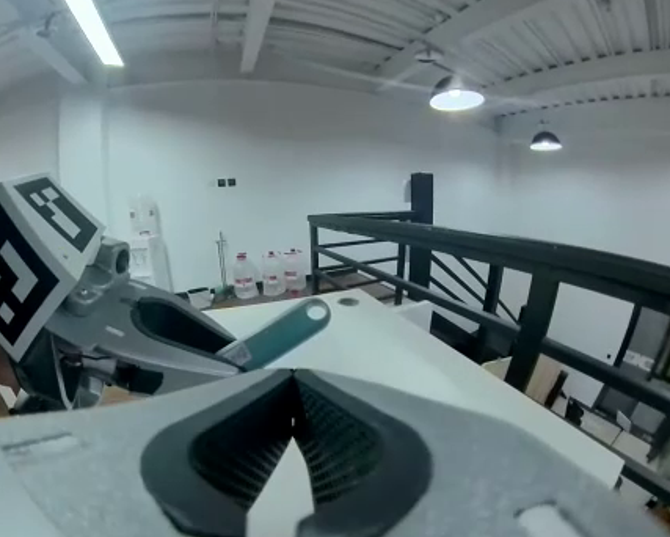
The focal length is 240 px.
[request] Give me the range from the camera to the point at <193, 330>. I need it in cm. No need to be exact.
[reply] 15
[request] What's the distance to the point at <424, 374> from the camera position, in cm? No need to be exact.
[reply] 47
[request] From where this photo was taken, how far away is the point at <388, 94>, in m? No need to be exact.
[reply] 3.52
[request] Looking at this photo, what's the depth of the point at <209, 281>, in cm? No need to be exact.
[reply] 324
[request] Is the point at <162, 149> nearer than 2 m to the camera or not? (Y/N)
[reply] N.
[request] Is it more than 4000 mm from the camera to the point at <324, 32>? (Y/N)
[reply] N.
